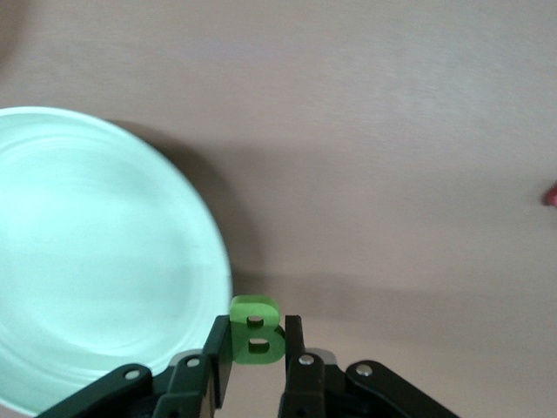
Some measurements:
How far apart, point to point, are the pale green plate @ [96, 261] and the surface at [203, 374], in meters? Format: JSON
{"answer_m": 0.140}
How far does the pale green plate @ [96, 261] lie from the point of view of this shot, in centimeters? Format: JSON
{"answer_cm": 21.3}
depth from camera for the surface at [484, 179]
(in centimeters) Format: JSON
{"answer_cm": 19.4}
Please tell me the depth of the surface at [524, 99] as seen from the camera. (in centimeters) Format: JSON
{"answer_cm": 18.3}
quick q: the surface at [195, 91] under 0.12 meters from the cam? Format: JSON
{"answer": false}
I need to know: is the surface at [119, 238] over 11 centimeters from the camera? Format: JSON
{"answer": true}
